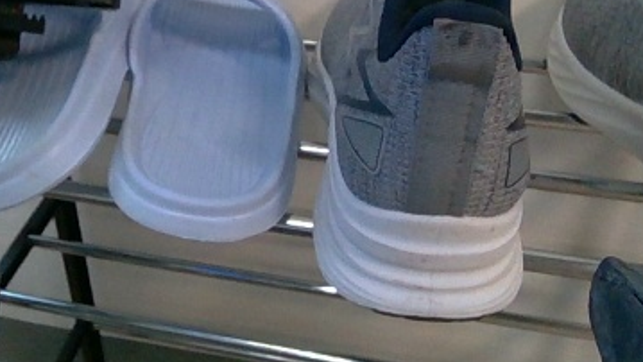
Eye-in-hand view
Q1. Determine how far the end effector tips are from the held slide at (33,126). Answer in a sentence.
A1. The distance separating the held slide at (33,126) from the fingertips is 25.0 centimetres.

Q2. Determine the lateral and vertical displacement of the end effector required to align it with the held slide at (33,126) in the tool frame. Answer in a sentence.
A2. Aligning the claw with the held slide at (33,126) in gripper coordinates takes 10.2 centimetres to the left and 9.9 centimetres down.

